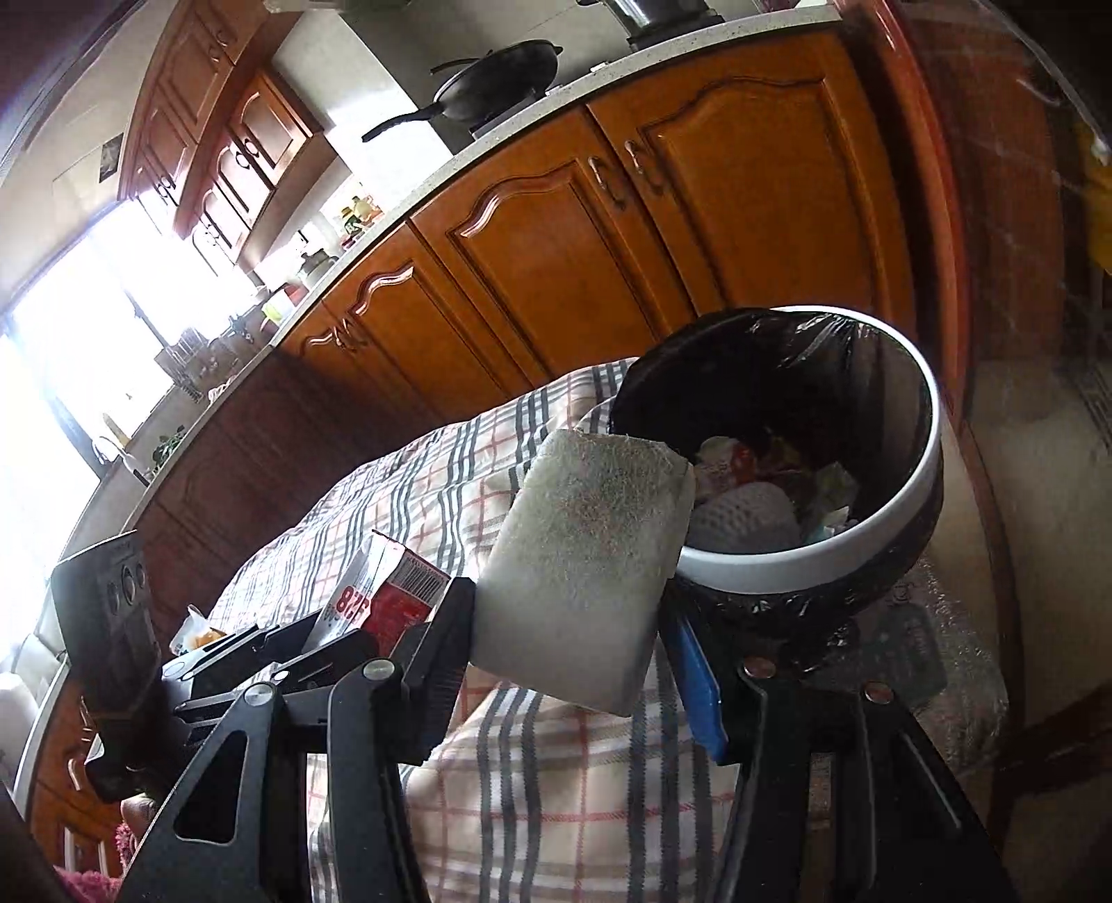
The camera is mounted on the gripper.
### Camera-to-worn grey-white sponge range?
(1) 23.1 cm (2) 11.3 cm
(2)

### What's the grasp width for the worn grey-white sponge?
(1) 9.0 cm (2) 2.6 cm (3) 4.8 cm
(3)

